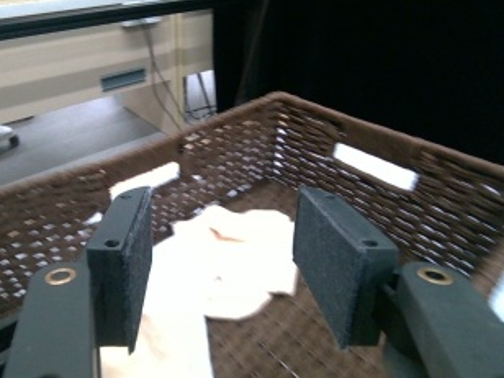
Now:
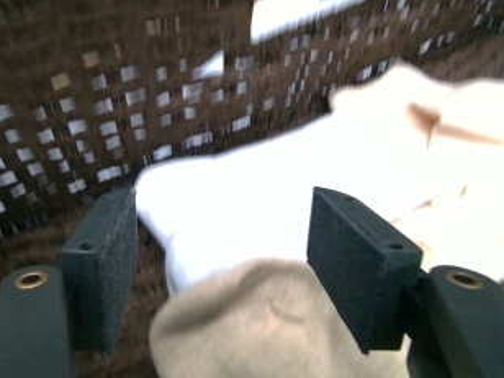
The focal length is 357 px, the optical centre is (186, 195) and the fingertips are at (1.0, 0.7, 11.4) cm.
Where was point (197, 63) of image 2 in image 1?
[84, 218]
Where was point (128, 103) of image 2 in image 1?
[50, 240]
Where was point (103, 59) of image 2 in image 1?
[36, 221]
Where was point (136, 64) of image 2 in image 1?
[52, 223]
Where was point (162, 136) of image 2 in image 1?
[70, 258]
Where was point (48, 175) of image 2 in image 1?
[3, 287]
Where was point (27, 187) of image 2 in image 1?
out of view
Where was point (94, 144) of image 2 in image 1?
[31, 266]
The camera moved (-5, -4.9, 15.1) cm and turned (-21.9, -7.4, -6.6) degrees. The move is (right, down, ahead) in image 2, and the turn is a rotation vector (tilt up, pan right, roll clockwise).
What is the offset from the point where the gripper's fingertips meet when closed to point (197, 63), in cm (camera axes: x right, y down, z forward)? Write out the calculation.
Same point in image 1: (84, 218)
Lens distortion: small
Corrected for the turn = (84, 218) rotated by (21.9, 7.4, 6.6) degrees = (135, 69)
Shift in x = 135 − 197 = -62 px
Pixels from centre = 135 − 186 = -51 px
Depth = (focal length × move right − pixels from centre × move ahead) ÷ shift = (357 × (-5) − (-51) × 15.1) ÷ (-62) = (-1785 − (-770.1)) ÷ (-62) = -1014.9 ÷ (-62) = 16.4 cm
Right of the camera = (x − centre x) × depth ÷ focal length = (197 − 186) × 16.4 ÷ 357 = 0.5 cm
Down from the camera = (y − centre y) × depth ÷ focal length = (63 − 195) × 16.4 ÷ 357 = -6.1 cm
Offset = (right, down, depth) − fingertips = (0.5, -6.1, 16.4) − (1.0, 0.7, 11.4) = (-0.5, -6.8, 5.0) cm
Between the fingers? no
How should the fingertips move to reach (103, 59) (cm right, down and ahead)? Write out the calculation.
Same point in image 1: (36, 221)
Lens distortion: small, but the shift is too small to rely on once the turn is undone
Depth by eye ≈ 14.1 cm
Right of the camera = (x − centre x) × depth ÷ focal length = (103 − 186) × 14.1 ÷ 357 = -3.3 cm
Down from the camera = (y − centre y) × depth ÷ focal length = (59 − 195) × 14.1 ÷ 357 = -5.4 cm
Offset = (right, down, depth) − fingertips = (-3.3, -5.4, 14.1) − (1.0, 0.7, 11.4) = (-4.3, -6.1, 2.7) cm
Between the fingers? no
